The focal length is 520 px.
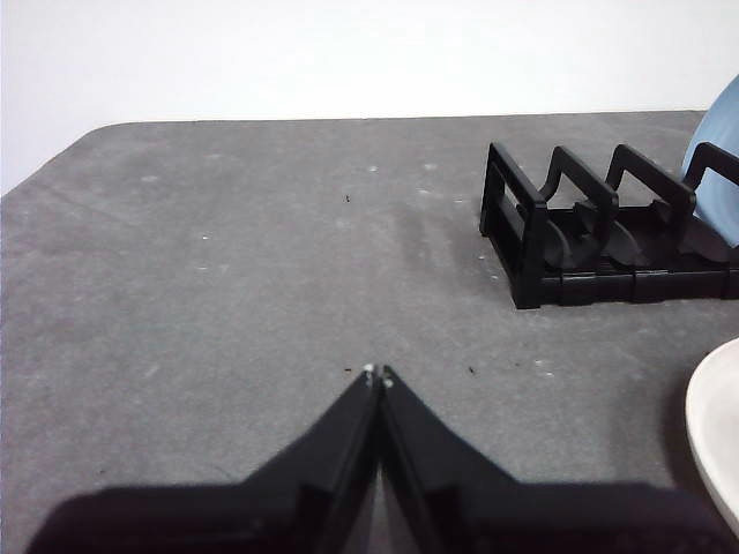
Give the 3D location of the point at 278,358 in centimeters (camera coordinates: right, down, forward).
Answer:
(-6.1, 4.9, 31.9)

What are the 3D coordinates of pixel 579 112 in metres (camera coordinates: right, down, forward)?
(0.296, -0.244, 0.777)

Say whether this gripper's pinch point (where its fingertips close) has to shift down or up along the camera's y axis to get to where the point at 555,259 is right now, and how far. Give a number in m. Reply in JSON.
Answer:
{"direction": "up", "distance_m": 0.040}

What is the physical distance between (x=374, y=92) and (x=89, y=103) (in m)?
0.395

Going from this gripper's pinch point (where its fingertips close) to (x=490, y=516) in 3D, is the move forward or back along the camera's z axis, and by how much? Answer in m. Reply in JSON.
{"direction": "back", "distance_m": 0.080}

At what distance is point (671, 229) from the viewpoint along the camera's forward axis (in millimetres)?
363

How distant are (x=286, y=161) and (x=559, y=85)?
42.0 centimetres

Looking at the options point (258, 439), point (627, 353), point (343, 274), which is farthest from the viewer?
point (343, 274)

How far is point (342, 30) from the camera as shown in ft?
2.309

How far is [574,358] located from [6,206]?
20.59 inches

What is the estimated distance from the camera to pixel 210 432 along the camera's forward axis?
27.2 cm

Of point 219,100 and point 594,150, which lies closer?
point 594,150

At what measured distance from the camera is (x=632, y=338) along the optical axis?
337 mm

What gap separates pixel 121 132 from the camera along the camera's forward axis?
0.704 m

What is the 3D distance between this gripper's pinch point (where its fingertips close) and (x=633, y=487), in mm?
81

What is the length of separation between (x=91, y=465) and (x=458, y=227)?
0.329 meters

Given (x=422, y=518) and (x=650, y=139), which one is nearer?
(x=422, y=518)

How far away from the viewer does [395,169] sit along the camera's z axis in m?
0.588

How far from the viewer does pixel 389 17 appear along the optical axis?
0.700 m

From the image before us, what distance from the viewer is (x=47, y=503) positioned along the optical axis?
0.779ft

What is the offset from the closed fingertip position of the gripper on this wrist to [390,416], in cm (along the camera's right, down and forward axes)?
(0.3, 0.0, -3.1)

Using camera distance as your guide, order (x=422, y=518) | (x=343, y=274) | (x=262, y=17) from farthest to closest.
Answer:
(x=262, y=17) > (x=343, y=274) > (x=422, y=518)

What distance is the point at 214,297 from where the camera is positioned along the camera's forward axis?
37.4cm

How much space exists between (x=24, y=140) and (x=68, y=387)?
1.999 ft

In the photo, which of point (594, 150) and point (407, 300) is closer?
point (407, 300)

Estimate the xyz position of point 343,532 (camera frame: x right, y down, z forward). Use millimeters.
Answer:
(-5, 39, 81)

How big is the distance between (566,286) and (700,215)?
169 millimetres
